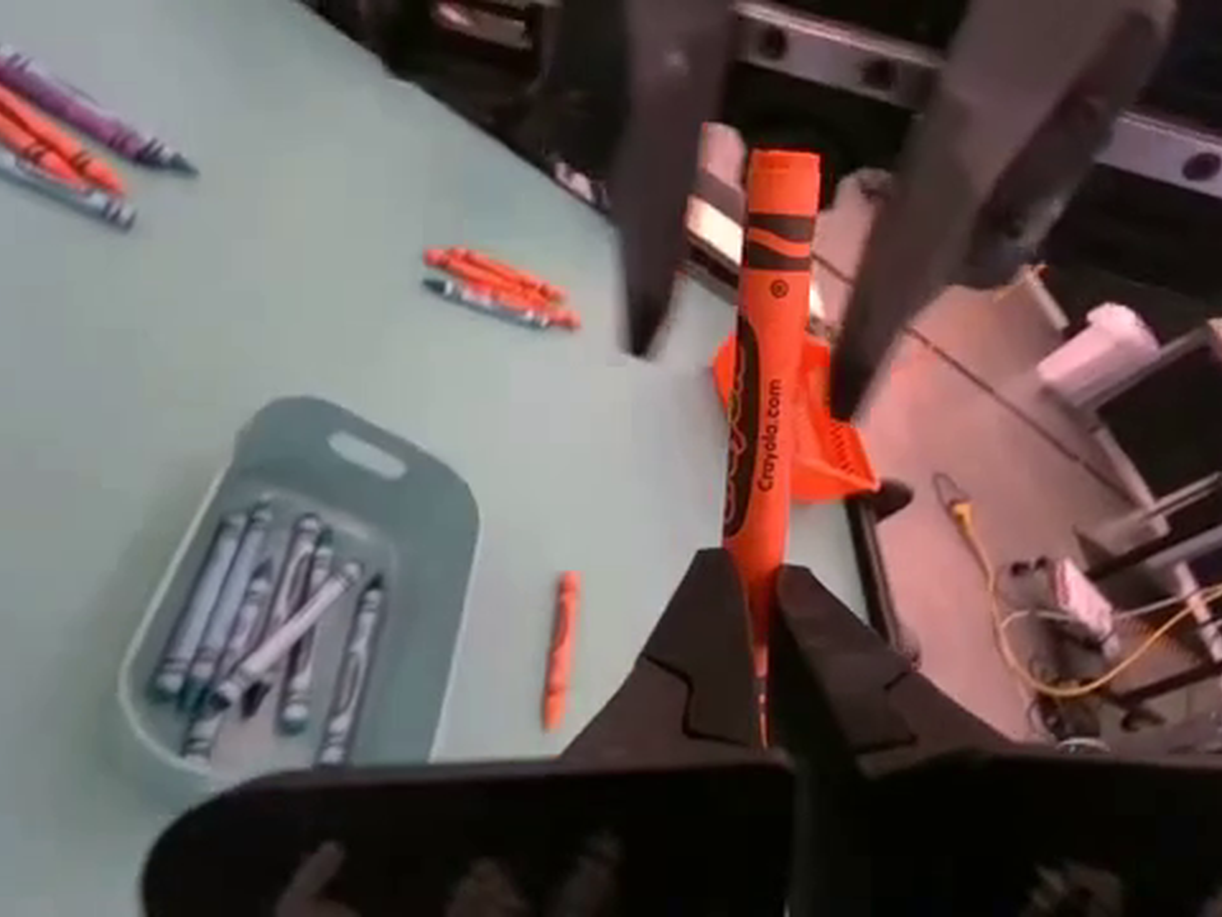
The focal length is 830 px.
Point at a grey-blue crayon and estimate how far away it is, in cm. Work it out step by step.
Location: (222, 548)
Edges: (162, 698), (235, 514)
Apparent size = √((235 − 162)² + (698 − 514)²) = 198 px
Real size ≈ 7.9 cm
Depth = focal length × real size ÷ apparent size = 830 × 7.9 ÷ 198 = 33.1 cm
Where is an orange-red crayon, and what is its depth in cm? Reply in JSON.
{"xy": [31, 149], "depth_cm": 36.3}
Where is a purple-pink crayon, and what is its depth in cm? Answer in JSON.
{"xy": [1, 62], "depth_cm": 37.1}
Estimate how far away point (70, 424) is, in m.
0.322
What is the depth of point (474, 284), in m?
0.532
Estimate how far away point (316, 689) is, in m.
0.331
